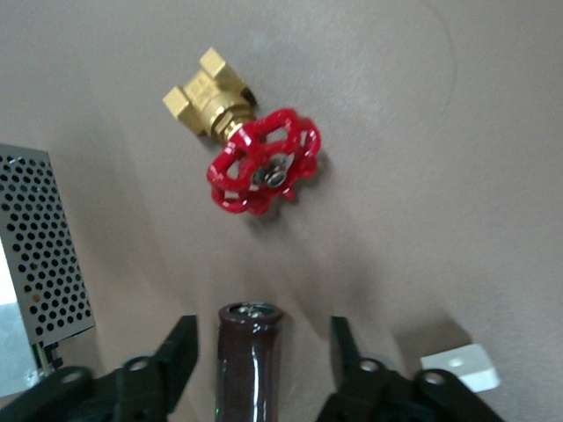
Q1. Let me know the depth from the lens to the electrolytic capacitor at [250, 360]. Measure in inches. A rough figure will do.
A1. 6 in

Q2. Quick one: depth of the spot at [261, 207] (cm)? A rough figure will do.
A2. 15 cm

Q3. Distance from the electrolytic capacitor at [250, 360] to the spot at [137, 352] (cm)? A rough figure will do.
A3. 8 cm

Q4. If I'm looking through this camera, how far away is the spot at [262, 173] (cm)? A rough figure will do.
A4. 13 cm

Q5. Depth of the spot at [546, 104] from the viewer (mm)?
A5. 140 mm

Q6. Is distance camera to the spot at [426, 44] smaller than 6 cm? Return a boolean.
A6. false

